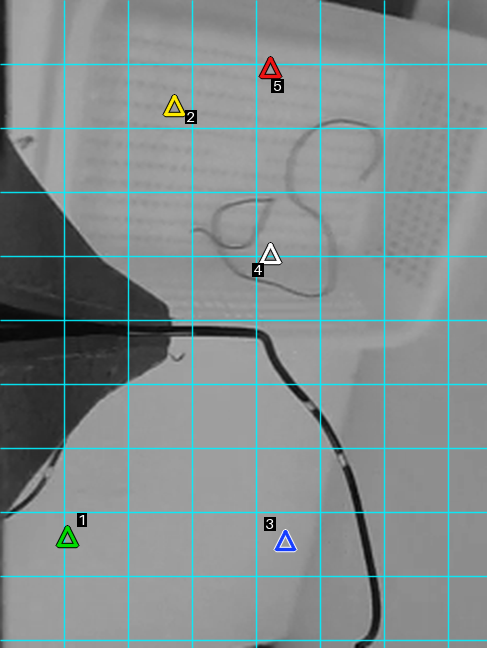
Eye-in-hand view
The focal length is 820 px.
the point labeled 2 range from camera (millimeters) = 650
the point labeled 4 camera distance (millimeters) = 751
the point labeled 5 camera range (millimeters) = 667
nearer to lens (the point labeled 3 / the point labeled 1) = point labeled 1
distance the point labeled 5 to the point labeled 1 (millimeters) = 498
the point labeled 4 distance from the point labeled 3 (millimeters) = 392
